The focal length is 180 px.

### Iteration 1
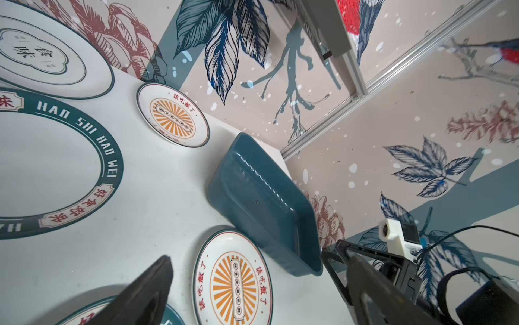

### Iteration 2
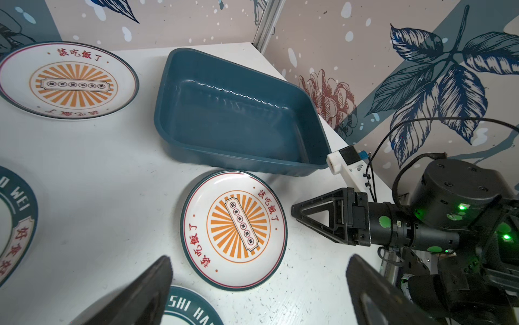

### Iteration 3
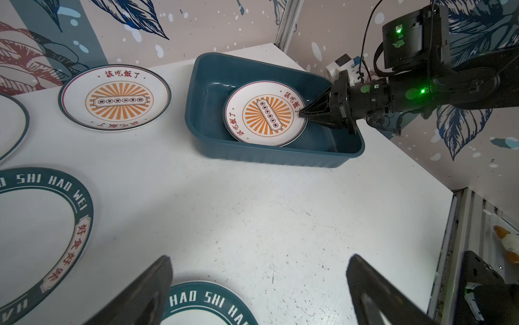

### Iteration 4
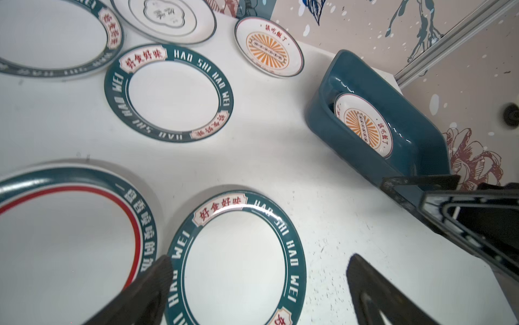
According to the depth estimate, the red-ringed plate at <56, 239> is 18.6 cm from the camera.
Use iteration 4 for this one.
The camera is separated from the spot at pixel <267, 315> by 22.8 cm.
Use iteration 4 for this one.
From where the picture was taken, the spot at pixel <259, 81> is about 38.8 cm away.
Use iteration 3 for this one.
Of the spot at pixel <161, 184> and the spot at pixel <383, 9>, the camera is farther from the spot at pixel <383, 9>.
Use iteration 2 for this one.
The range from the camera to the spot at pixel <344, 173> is 30.4 cm.
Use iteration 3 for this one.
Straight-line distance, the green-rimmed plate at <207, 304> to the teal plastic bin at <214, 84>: 40.6 cm.
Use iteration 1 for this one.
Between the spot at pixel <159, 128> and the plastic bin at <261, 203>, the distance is 31.3 cm.
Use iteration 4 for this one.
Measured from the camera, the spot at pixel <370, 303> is 7.9 cm away.
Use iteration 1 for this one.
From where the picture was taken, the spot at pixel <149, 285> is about 7.7 cm away.
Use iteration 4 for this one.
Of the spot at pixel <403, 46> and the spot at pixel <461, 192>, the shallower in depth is the spot at pixel <461, 192>.
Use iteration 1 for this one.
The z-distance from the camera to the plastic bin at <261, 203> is 52.6 cm.
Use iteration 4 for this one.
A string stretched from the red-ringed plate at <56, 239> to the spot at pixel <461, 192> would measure 35.7 cm.
